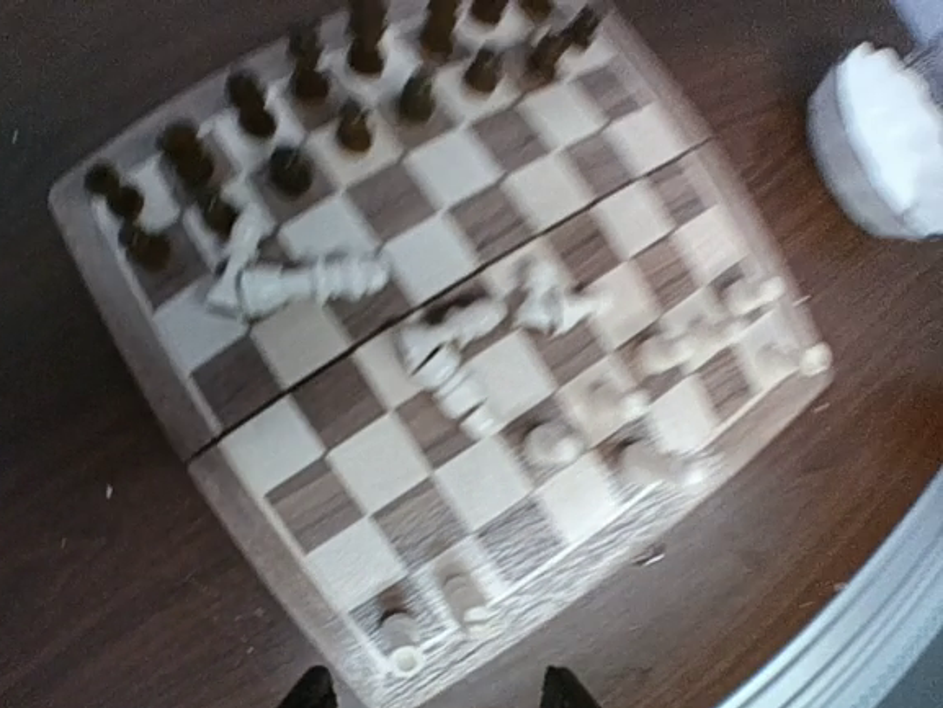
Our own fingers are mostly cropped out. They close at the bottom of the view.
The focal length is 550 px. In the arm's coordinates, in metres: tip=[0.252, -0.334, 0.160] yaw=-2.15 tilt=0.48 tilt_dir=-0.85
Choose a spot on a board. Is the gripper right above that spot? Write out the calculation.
Board: at (357, 497)
Going straight down, the gripper lands at: (398, 550)
Offset right in the picture ≈ -0.016 m
Offset up in the picture ≈ 0.022 m
Picture right, in the arm's axes = (cos(yaw), sin(yaw)) = (cos(-2.15), sin(-2.15)) = (-0.547, -0.837)
Picture up, in the arm's axes = (-sin(yaw), cos(yaw)) = (0.837, -0.547)
Move = offset right * picture right + offset up * picture up = -0.016 * (-0.547, -0.837) + 0.022 * (0.837, -0.547) = (0.027, 0.001) m
New position = tip + move = (0.252, -0.334) + (0.027, 0.001) = (0.279, -0.333) m
Distance to move = sqrt(0.027^2 + 0.001^2) = 0.027 m
Lined up (within 0.02 m)? 0.027 >= 0.02, so no
